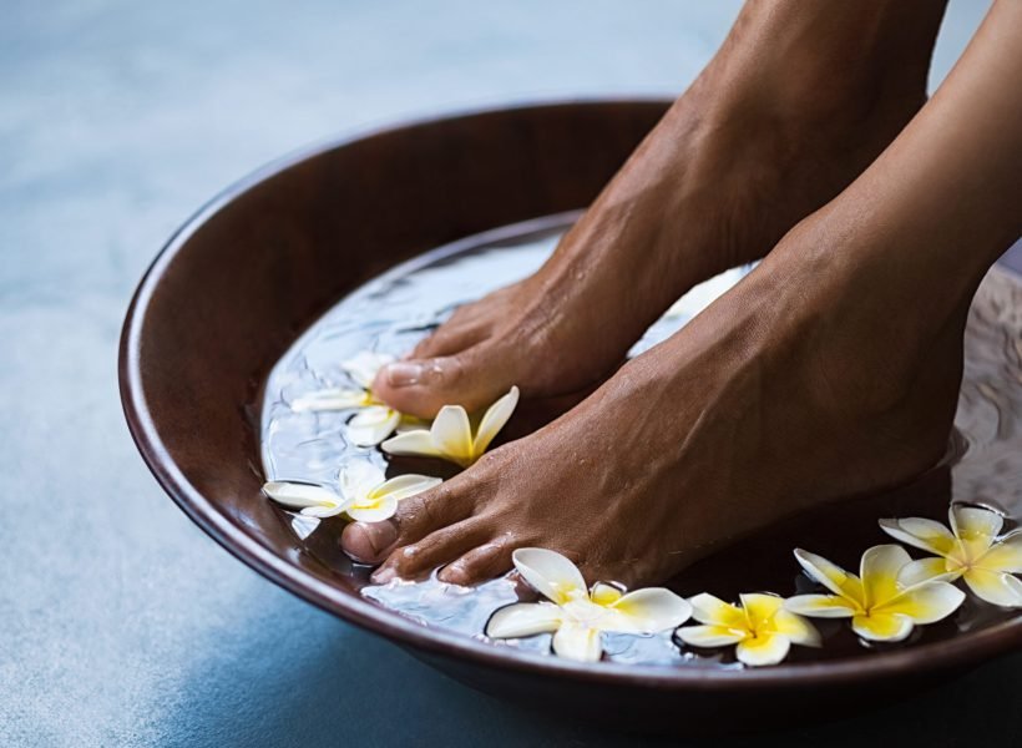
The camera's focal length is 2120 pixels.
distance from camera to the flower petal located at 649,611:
700 millimetres
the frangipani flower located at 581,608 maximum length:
64 millimetres
